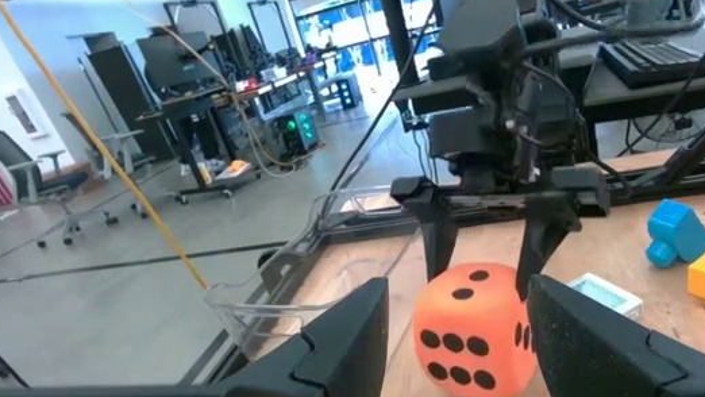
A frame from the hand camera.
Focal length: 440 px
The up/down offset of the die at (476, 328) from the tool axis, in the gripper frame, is 121 millimetres down.
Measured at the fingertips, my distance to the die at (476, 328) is 202 millimetres.
